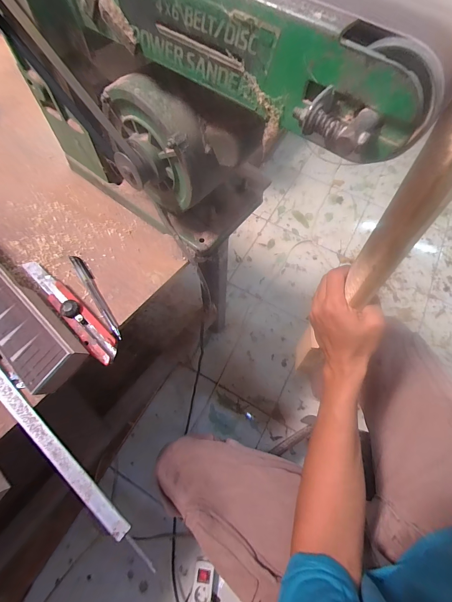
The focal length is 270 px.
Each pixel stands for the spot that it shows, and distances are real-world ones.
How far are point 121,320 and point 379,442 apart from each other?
0.478 metres

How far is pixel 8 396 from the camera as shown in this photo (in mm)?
307

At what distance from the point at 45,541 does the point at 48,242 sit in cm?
83.7

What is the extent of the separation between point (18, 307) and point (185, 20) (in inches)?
12.54

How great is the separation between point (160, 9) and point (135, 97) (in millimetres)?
73

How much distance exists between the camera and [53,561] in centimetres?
77.0

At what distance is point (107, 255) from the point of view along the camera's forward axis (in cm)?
39.0

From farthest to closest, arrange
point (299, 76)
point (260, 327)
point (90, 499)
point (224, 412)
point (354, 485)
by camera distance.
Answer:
1. point (260, 327)
2. point (224, 412)
3. point (354, 485)
4. point (90, 499)
5. point (299, 76)

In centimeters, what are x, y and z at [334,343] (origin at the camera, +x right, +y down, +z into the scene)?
(14.0, 5.5, 34.6)

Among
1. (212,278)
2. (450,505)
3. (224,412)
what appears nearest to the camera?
(450,505)

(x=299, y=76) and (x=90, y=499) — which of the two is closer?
(x=299, y=76)

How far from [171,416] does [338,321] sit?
806 mm

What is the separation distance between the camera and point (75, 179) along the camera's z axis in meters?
0.446

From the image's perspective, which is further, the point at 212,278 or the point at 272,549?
the point at 212,278

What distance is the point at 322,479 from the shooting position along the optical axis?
1.073 ft

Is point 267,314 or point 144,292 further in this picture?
point 267,314

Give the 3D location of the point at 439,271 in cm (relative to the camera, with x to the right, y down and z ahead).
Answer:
(97.5, -13.5, 122.8)

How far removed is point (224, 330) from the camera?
42.59 inches

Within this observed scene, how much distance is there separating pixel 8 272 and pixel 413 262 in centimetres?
147.4

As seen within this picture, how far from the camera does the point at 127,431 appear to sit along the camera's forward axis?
909 millimetres

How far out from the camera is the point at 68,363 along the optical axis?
0.291 metres

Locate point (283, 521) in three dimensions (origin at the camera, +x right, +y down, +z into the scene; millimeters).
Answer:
(86, 333, 404)

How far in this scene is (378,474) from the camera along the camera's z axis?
0.445 m
